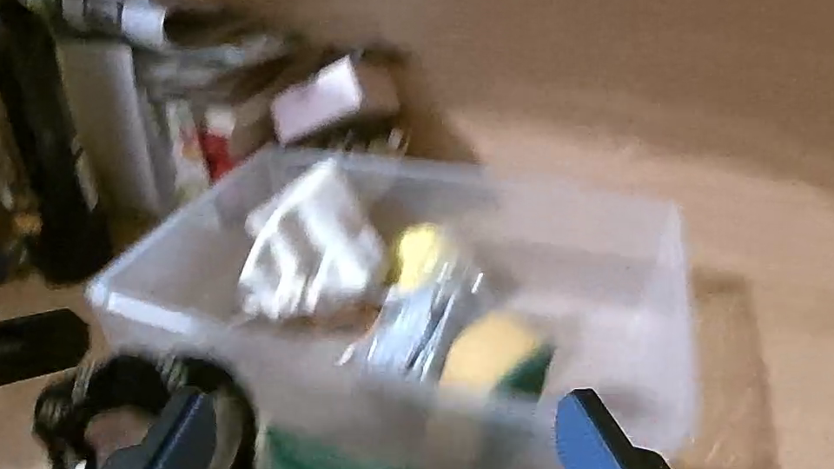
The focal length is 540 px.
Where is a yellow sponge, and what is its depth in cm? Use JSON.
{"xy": [496, 354], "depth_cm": 19.1}
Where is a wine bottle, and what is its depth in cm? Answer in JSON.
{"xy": [33, 150], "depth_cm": 30.6}
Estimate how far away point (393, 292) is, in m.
0.293
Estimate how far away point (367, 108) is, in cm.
36.9
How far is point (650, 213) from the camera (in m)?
0.265
